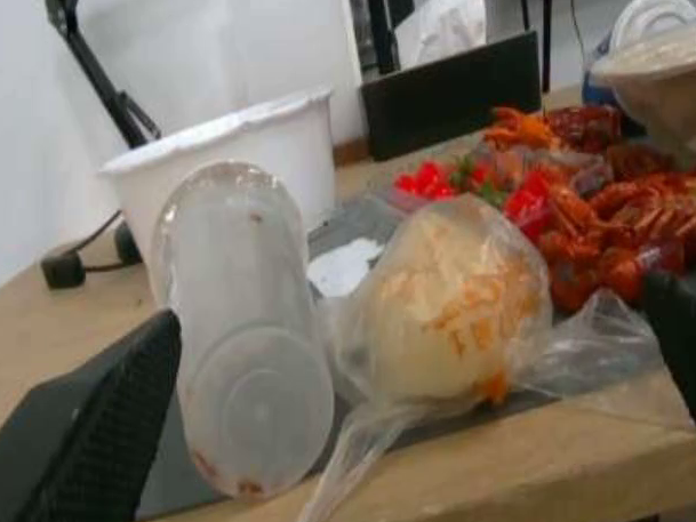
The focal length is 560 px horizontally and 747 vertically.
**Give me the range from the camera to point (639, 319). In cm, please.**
22.4 centimeters from the camera.

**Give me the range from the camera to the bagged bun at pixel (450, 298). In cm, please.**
20.7 centimeters from the camera.

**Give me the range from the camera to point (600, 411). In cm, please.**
20.4 centimeters from the camera.

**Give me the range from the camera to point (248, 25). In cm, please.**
73.5 centimeters from the camera.

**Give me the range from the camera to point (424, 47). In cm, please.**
73.0 centimeters from the camera.

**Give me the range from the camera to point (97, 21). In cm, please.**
77.1 centimeters from the camera.

